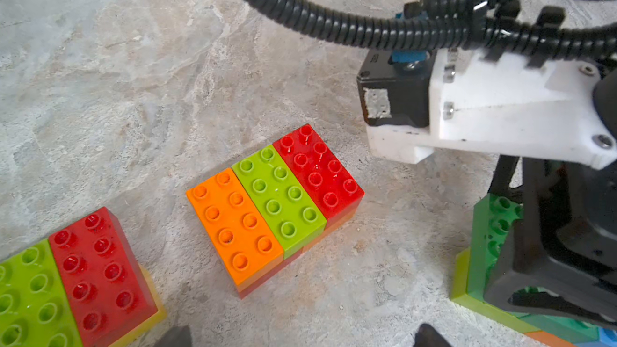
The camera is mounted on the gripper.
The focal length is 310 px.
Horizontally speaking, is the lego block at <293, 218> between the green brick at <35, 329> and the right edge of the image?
yes
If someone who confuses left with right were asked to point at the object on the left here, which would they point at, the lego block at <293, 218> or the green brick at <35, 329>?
the lego block
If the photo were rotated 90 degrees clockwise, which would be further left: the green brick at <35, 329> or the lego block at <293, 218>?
the green brick
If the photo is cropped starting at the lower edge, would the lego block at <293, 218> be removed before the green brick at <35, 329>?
no
